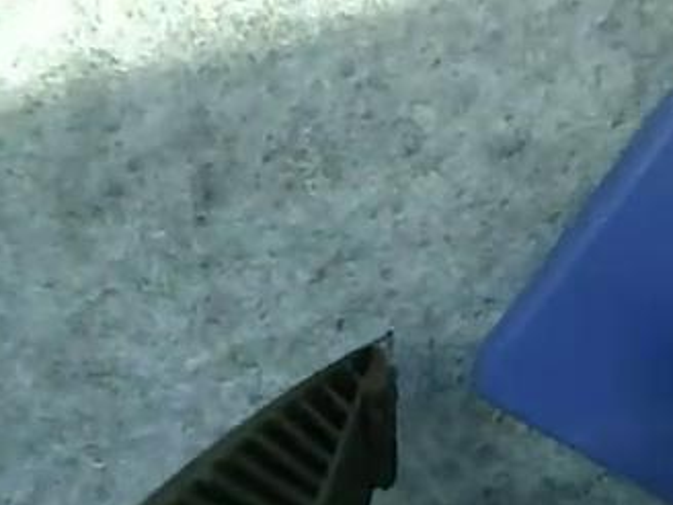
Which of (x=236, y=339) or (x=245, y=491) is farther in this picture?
(x=236, y=339)

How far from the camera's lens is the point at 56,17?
4.72 inches

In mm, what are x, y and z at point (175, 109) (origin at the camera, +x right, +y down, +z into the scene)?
(-21, -18, 122)

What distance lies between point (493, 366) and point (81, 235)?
2.31 inches

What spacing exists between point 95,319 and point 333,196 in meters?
0.039

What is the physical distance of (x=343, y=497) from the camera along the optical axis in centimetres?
10.6

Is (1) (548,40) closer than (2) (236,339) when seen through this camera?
Yes

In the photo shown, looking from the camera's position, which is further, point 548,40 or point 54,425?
point 54,425

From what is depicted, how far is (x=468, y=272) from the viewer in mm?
125

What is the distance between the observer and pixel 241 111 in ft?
0.397

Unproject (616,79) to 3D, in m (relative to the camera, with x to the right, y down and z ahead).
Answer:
(0.035, -0.022, 0.113)

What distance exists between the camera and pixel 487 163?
119 millimetres

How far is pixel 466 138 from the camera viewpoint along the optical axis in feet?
0.388

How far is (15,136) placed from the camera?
0.415 feet

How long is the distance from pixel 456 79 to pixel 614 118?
0.021 metres

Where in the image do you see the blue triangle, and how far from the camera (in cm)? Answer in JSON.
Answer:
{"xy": [628, 300], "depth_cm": 11.7}

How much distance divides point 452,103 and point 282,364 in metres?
0.045

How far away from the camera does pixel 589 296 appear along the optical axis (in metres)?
0.117
